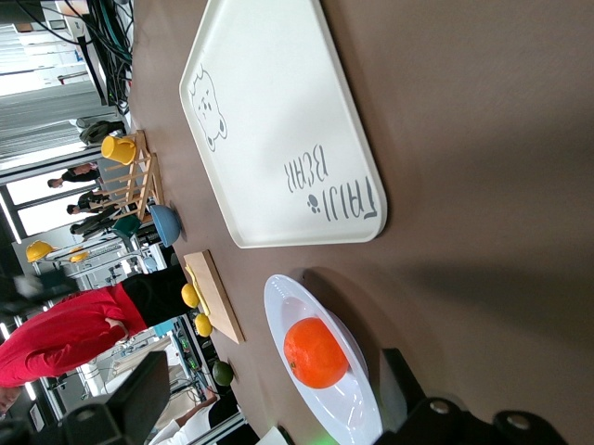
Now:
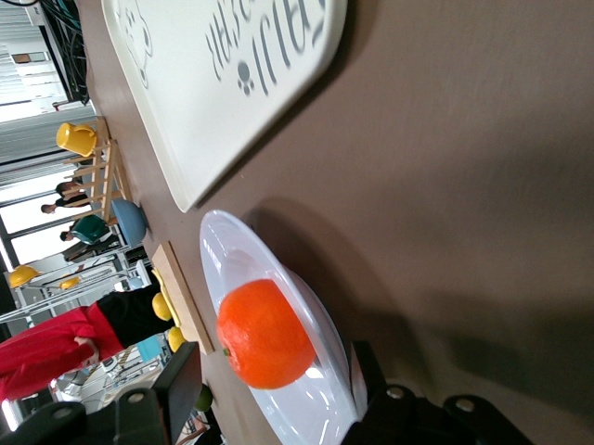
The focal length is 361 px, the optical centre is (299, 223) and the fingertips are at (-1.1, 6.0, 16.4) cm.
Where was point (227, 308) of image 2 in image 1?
[294, 337]
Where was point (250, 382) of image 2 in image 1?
[306, 382]
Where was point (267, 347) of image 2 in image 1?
[320, 364]
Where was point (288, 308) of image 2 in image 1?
[333, 341]
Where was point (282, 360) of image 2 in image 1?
[328, 372]
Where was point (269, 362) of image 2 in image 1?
[320, 373]
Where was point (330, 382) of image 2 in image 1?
[359, 385]
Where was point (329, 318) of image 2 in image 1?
[359, 349]
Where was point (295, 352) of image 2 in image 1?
[336, 368]
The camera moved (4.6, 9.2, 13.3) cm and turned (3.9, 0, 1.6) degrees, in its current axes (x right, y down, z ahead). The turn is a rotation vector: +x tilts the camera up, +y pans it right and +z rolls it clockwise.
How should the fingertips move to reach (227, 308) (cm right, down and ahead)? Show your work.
Same point in image 1: (294, 337)
Lens distortion: small
With the camera's turn undone = (294, 337) rotated by (-3.9, 0, -1.6) degrees = (297, 365)
Disparity in x = 297 - 227 = 70 px
Pixels from centre = 297 - 299 = -2 px
Depth = (focal length × move right - pixels from centre × move ahead) / disparity = (361 × 4.6 - (-2) × 13.3) / 70 = (1660.6 - (-26.6)) / 70 = 1687.2 / 70 = 24.1 cm
Right of the camera = (x - centre x) × depth / focal length = (227 - 299) × 24.1 / 361 = -4.8 cm
Down from the camera = (y - centre y) × depth / focal length = (308 - 223) × 24.1 / 361 = 5.7 cm
From the fingertips = (right, down, depth) - fingertips = (-4.8, 5.7, 24.1) - (-1.1, 6.0, 16.4) = (-3.7, -0.3, 7.7) cm
If I closed now, would that point be between the fingertips? no
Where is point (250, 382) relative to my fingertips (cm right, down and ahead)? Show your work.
Same point in image 1: (306, 382)
Lens distortion: small
With the camera's turn undone = (306, 382) rotated by (-3.9, 0, -1.6) degrees = (311, 412)
Disparity in x = 311 - 250 = 61 px
Pixels from centre = 311 - 299 = 12 px
Depth = (focal length × move right - pixels from centre × move ahead) / disparity = (361 × 4.6 - 12 × 13.3) / 61 = (1660.6 - 159.6) / 61 = 1501 / 61 = 24.6 cm
Right of the camera = (x - centre x) × depth / focal length = (250 - 299) × 24.6 / 361 = -3.3 cm
Down from the camera = (y - centre y) × depth / focal length = (382 - 223) × 24.6 / 361 = 10.8 cm
From the fingertips = (right, down, depth) - fingertips = (-3.3, 10.8, 24.6) - (-1.1, 6.0, 16.4) = (-2.2, 4.8, 8.2) cm
If I closed now, would that point be between the fingertips? no
